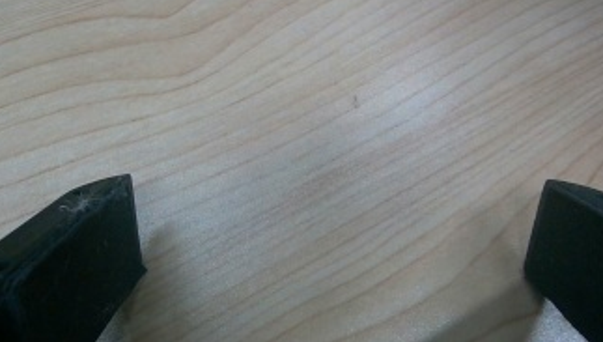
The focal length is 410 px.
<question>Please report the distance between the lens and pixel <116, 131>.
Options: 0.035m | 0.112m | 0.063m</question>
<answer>0.112m</answer>
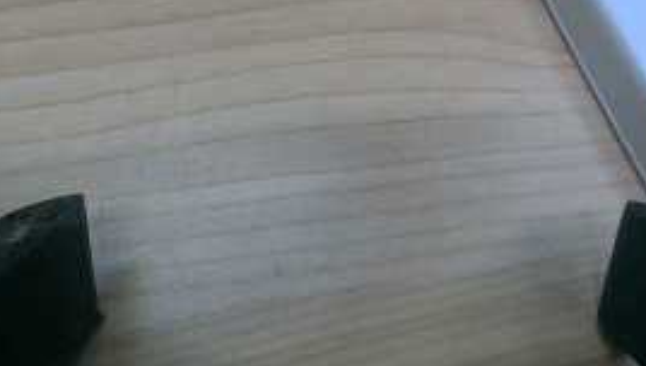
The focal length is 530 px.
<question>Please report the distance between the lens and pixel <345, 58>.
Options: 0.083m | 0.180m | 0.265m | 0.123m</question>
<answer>0.123m</answer>
